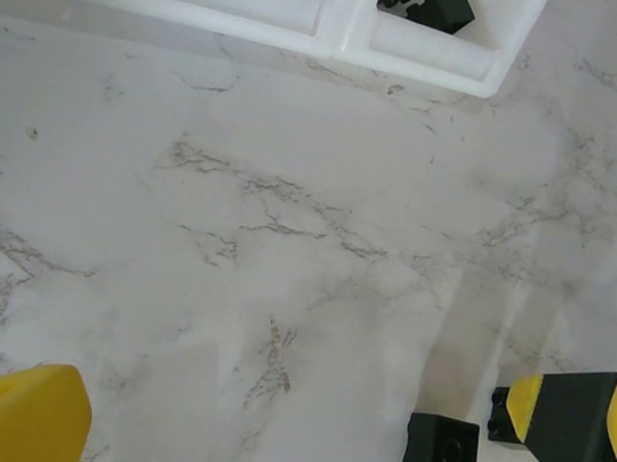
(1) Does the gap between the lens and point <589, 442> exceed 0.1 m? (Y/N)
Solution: Y
